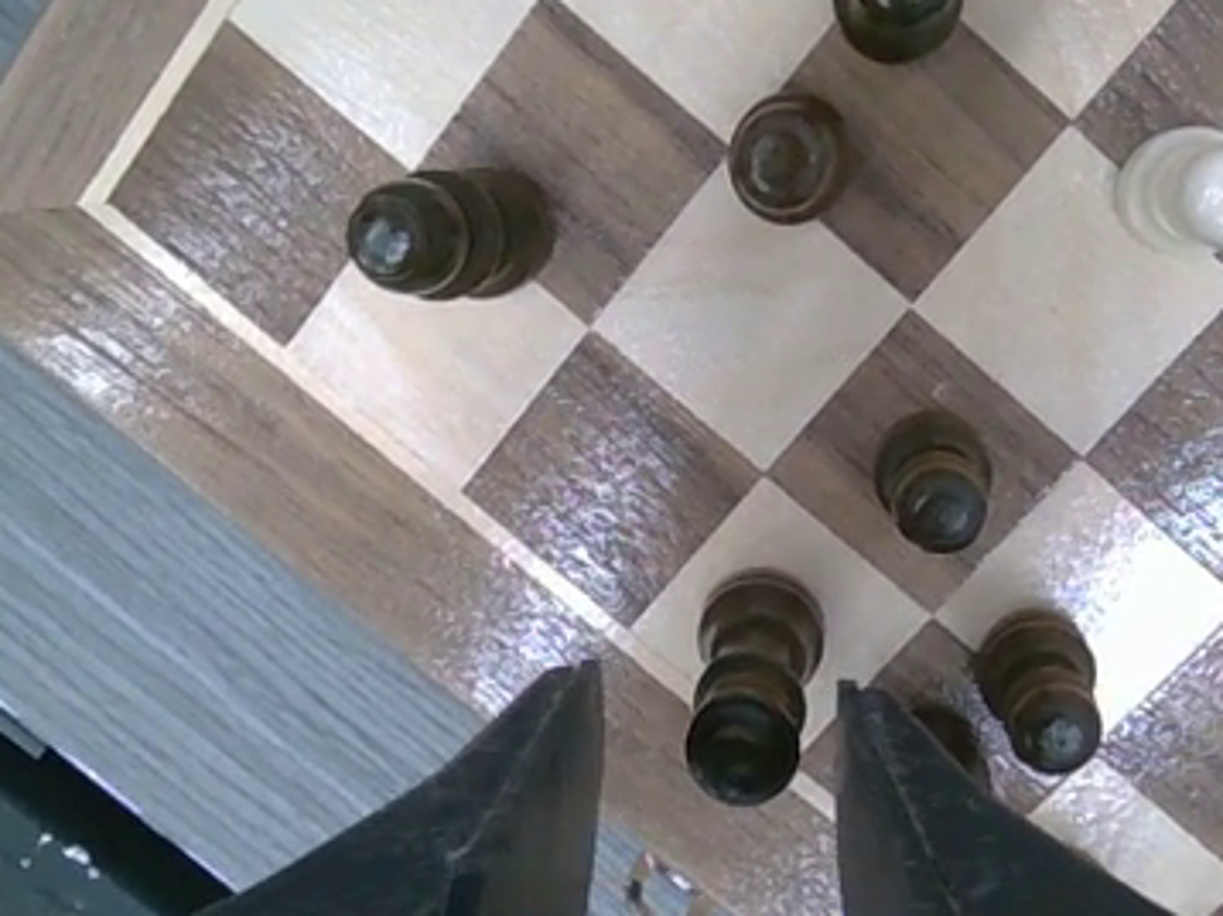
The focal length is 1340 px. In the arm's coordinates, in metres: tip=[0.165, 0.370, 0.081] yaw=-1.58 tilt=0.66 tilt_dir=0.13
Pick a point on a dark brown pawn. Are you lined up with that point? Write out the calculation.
Dark brown pawn: pixel (756, 623)
Where the gripper would land, going straight down: (710, 713)
Gap right in the picture ≈ 0.003 m
Gap up in the picture ≈ 0.004 m
Picture right, in the arm's axes = (cos(yaw), sin(yaw)) = (cos(-1.58), sin(-1.58)) = (-0.009, -1.000)
Picture up, in the arm's axes = (-sin(yaw), cos(yaw)) = (1.000, -0.009)
Move = gap right × picture right + gap up × picture up = 0.003 × (-0.009, -1.000) + 0.004 × (1.000, -0.009) = (0.004, -0.003) m
Target = tip + move = (0.165, 0.370) + (0.004, -0.003) = (0.169, 0.367) m
Distance to move = √(0.004² + (-0.003)²) = 0.005 m
Lined up (within 0.02 m)? 0.005 < 0.02, so yes
